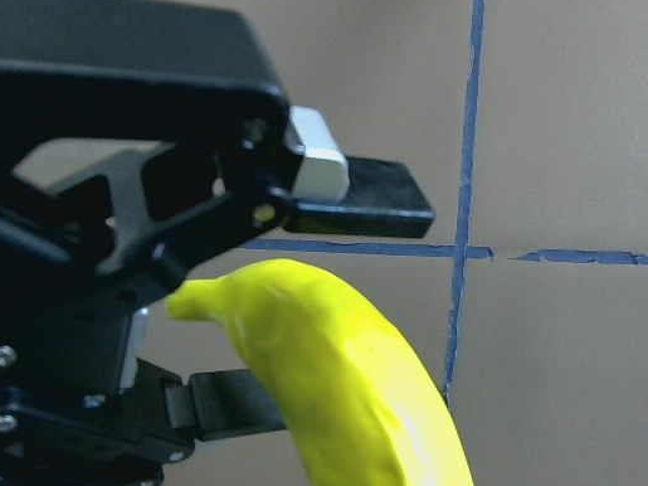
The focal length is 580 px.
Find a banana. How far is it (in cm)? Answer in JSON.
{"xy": [369, 427], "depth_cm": 12.7}
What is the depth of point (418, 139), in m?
0.499
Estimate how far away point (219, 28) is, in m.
0.124
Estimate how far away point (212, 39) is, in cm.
12.0
